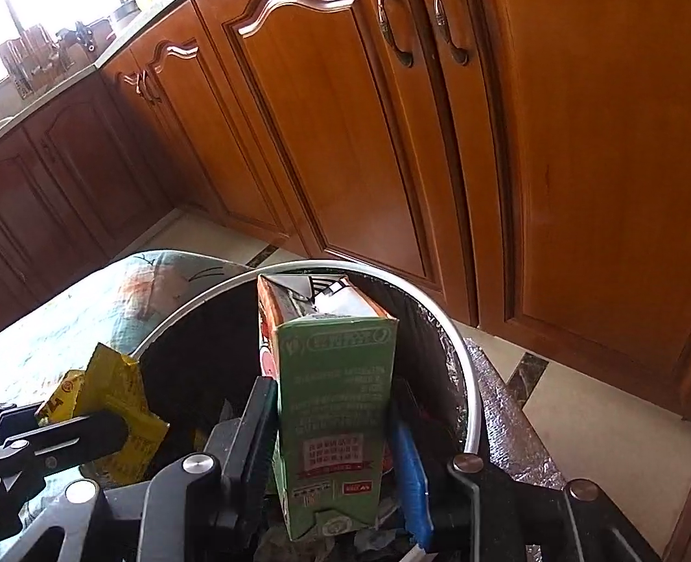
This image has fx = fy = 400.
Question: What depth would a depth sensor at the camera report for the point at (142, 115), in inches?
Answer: 45.2 inches

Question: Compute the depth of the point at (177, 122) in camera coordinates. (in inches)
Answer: 39.2 inches

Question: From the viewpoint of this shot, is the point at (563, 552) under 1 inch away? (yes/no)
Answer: no

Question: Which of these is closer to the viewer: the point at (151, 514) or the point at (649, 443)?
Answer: the point at (151, 514)

